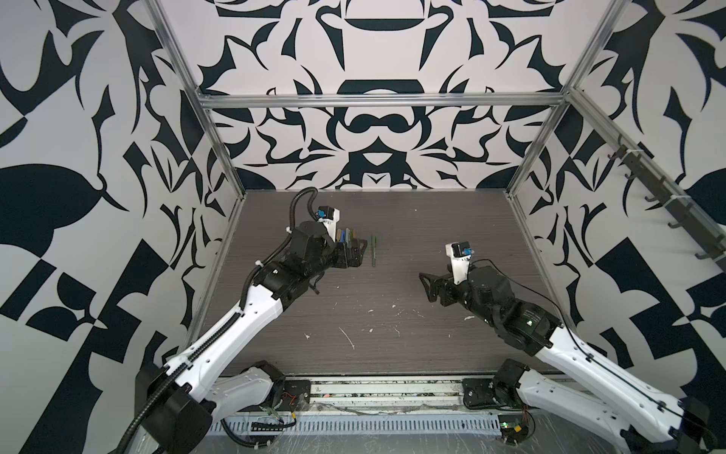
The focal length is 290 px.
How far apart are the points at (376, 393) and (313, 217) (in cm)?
50.1
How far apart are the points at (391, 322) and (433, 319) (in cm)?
13.1
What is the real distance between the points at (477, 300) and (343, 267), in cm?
29.4
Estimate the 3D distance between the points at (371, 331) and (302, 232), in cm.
46.0
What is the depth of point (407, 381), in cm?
78.1
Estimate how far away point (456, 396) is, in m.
0.762
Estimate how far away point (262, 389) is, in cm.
61.8
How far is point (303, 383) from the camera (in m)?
0.763
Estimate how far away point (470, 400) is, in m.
0.740
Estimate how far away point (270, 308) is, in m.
0.483
